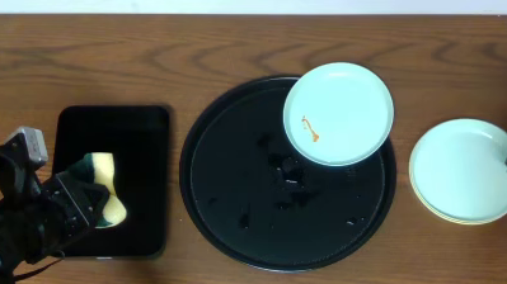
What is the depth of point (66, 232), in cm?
61.7
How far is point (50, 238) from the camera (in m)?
0.597
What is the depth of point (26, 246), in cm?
57.0
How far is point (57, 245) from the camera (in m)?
0.628
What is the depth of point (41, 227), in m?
0.583
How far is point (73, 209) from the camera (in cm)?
60.2
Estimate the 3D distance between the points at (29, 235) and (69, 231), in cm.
5.1
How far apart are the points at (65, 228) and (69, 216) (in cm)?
1.7
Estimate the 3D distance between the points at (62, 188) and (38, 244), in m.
0.062
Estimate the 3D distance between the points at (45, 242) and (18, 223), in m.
0.038
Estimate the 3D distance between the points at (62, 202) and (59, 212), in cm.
1.2
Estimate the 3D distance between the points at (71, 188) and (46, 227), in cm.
4.8
